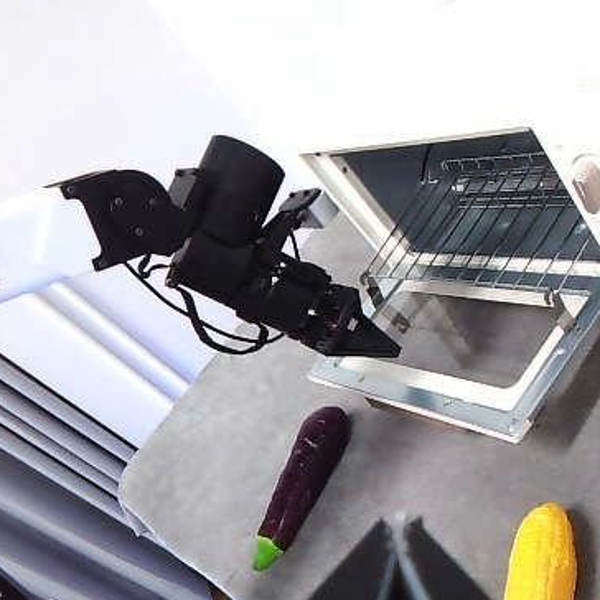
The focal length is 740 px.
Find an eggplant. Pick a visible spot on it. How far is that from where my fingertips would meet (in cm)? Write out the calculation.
Where the fingertips would meet: pixel (402, 536), depth ≈ 13.4 cm
Eggplant: pixel (297, 483), depth ≈ 68.2 cm
Forward = object depth − fingertip depth = 68.2 − 13.4 = 54.8 cm
Right of the fingertips ≈ -9.7 cm
Down from the fingertips ≈ 5.7 cm
Total distance = √(forward² + right² + down²) = √(54.8² + (-9.7)² + 5.7²) = 55.9 cm
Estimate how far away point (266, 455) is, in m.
0.796
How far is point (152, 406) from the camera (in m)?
1.623
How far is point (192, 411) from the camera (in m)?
0.943
